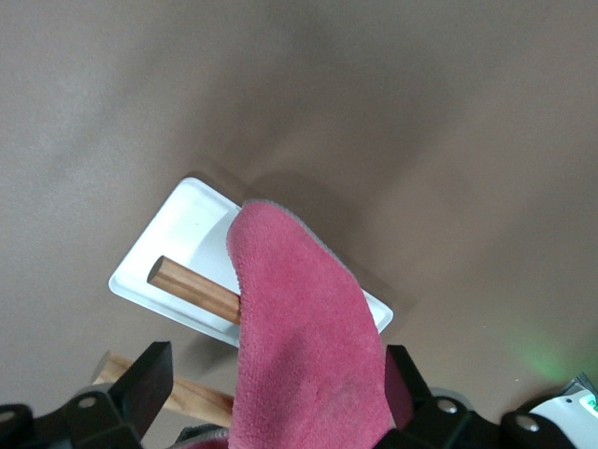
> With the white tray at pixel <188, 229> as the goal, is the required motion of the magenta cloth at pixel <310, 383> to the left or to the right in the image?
Left
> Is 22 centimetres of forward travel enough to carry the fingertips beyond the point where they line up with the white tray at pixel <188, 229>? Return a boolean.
True
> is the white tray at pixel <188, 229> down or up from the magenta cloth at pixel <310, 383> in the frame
Up
